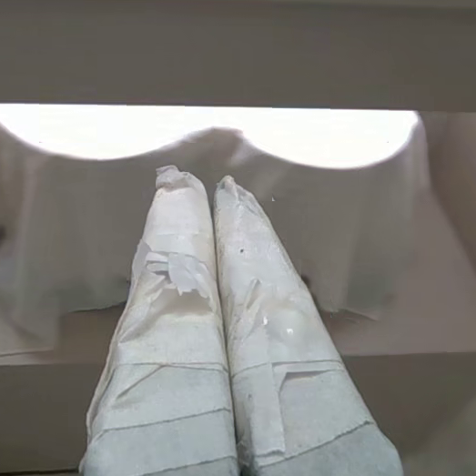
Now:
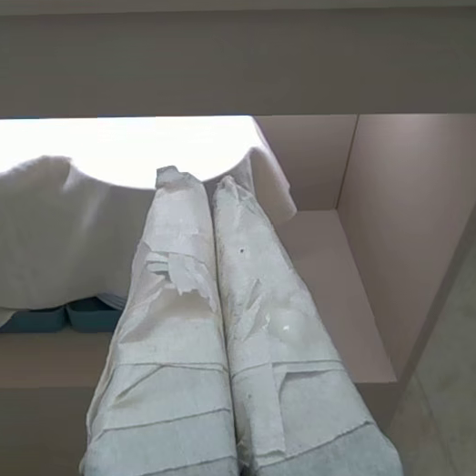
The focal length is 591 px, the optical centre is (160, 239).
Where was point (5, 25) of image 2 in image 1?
[323, 15]
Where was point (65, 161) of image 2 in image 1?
[234, 133]
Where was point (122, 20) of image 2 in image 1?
[446, 17]
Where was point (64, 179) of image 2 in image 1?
[232, 153]
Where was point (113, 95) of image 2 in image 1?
[394, 90]
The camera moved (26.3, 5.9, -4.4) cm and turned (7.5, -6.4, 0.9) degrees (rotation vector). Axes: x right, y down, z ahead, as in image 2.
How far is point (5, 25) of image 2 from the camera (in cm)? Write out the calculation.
In image 1: (323, 15)
Lens distortion: small
Without the rotation = (323, 15) rotated by (-7.5, 6.4, -0.9) degrees = (385, 90)
Shift in x = 385 − 5 = 380 px
Pixels from centre = 385 − 160 = 225 px
Depth = (focal length × move right − pixels from centre × move ahead) / shift = (591 × 26.3 − 225 × (-4.4)) / 380 = (15543.3 − (-990)) / 380 = 16533.3 / 380 = 43.5 cm
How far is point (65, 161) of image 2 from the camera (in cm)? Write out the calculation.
In image 1: (234, 133)
Lens distortion: small
Without the rotation = (234, 133) rotated by (-7.5, 6.4, -0.9) degrees = (300, 209)
Shift in x = 300 − 65 = 235 px
Pixels from centre = 300 − 160 = 140 px
Depth = (focal length × move right − pixels from centre × move ahead) / shift = (591 × 26.3 − 140 × (-4.4)) / 235 = (15543.3 − (-616)) / 235 = 16159.3 / 235 = 68.8 cm
